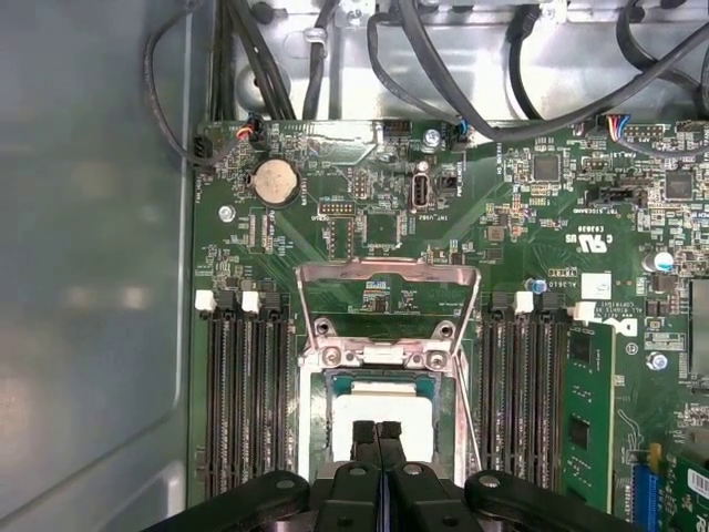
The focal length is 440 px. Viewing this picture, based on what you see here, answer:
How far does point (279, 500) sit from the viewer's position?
99 mm

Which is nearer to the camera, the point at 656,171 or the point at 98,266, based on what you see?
the point at 98,266

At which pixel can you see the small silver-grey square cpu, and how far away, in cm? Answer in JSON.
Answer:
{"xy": [382, 405], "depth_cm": 18.8}

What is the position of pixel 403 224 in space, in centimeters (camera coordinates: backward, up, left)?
(-20.1, 2.1, -2.4)

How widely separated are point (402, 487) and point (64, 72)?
0.143 meters

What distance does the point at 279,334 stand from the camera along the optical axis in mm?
201

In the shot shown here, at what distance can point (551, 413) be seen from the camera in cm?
19.1

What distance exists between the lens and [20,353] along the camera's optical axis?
0.359 ft

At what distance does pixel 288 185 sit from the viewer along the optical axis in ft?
0.649

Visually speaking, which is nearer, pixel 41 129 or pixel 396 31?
pixel 41 129

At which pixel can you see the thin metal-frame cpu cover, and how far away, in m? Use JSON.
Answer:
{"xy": [388, 267], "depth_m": 0.197}

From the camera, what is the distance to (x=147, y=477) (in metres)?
0.175

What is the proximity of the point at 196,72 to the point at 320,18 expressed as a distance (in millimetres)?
66

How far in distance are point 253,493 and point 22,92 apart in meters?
0.111

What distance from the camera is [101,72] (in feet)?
0.456

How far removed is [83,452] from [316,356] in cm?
9.4

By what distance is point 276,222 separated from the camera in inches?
8.03

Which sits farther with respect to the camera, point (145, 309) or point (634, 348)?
point (634, 348)

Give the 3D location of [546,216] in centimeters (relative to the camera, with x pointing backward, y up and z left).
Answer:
(-19.7, 2.4, -8.8)
